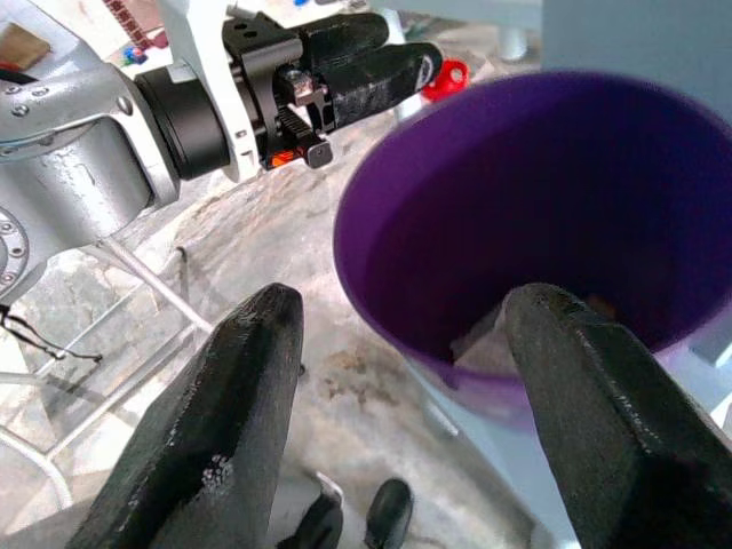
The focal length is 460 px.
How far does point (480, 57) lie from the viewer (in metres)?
1.335

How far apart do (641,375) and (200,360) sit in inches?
2.51

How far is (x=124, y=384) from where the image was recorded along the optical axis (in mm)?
1159

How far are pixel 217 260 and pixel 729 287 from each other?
3.874 feet

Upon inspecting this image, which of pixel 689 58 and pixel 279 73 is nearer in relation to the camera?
pixel 279 73

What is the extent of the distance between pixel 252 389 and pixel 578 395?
0.162 feet

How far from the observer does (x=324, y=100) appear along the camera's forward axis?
21.0 centimetres

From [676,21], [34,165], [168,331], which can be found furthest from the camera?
[168,331]

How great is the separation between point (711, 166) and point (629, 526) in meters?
0.336

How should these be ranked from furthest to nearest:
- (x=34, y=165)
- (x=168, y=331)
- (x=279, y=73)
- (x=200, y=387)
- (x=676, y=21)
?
(x=168, y=331), (x=676, y=21), (x=279, y=73), (x=34, y=165), (x=200, y=387)

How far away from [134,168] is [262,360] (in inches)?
5.86

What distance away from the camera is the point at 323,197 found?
4.134 ft

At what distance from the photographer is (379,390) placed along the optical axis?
92.0cm

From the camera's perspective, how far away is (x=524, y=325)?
0.094 m

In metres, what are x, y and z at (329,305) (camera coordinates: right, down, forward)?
(-0.079, 0.078, 1.070)

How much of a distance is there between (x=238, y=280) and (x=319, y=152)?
41.11 inches

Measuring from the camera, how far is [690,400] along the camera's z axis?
0.063 metres

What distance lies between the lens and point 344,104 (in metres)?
0.217

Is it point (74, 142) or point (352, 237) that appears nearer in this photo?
point (74, 142)

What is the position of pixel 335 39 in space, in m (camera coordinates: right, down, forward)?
(-0.013, -0.109, 0.215)

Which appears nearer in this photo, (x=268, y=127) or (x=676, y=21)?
(x=268, y=127)

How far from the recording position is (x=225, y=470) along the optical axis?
57 millimetres

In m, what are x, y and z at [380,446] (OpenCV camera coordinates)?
(0.030, 0.323, 0.860)
